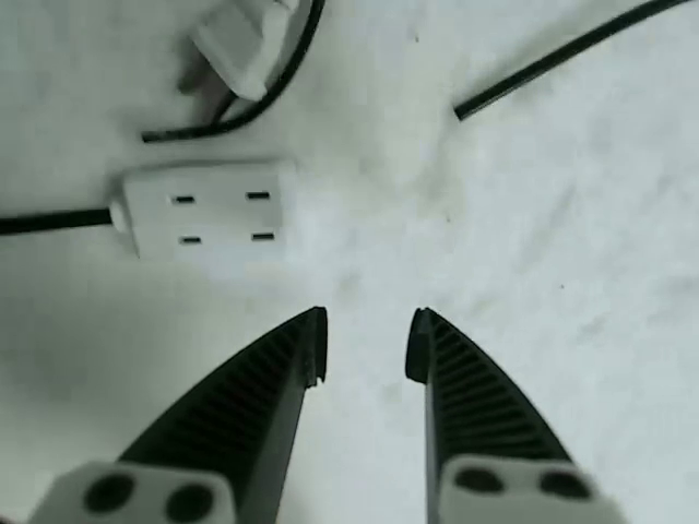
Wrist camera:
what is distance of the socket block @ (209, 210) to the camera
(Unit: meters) 0.145 meters.
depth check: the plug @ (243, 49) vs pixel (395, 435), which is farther Pixel (395, 435).
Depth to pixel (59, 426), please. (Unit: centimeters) 18.8 centimeters.
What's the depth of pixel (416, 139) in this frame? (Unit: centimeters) 15.5 centimeters.
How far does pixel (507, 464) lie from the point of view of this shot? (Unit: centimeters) 7.8 centimeters.
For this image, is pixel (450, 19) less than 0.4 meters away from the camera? Yes.
